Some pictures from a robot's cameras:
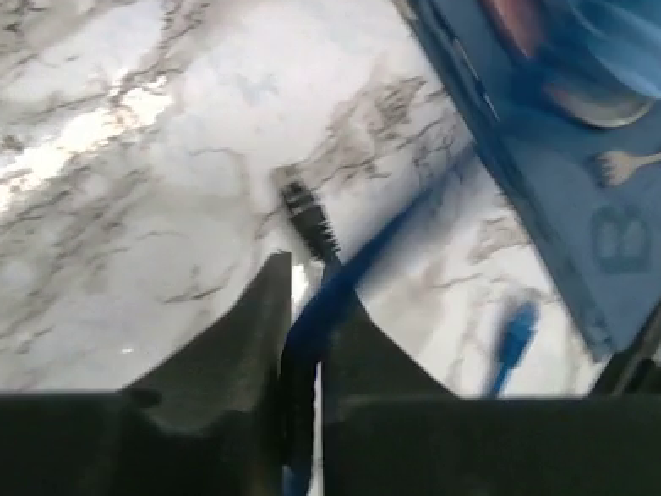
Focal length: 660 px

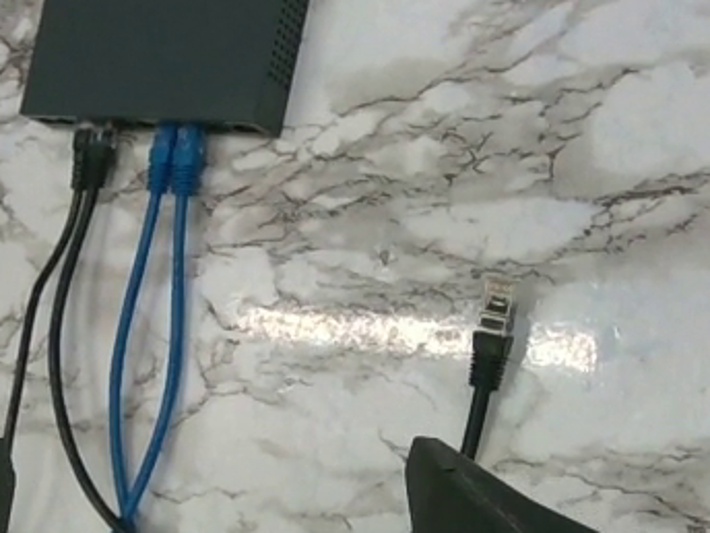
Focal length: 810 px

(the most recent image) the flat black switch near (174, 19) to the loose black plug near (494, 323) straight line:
0.22 meters
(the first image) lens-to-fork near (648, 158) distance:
0.45 meters
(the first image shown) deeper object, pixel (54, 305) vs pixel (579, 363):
pixel (579, 363)
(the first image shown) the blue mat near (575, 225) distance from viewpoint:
0.39 meters
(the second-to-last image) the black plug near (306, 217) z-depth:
0.29 meters
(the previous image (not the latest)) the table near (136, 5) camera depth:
0.26 meters
